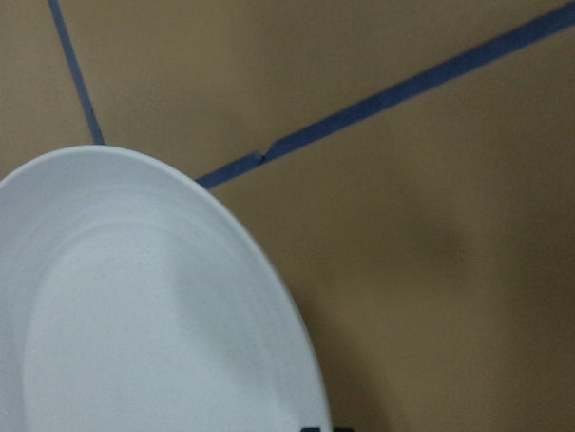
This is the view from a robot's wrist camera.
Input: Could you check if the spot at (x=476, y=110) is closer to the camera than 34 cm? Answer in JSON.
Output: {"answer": true}
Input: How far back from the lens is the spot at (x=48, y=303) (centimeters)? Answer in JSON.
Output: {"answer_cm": 22.0}
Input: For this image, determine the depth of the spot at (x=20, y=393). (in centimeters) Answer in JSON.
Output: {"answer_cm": 22.7}
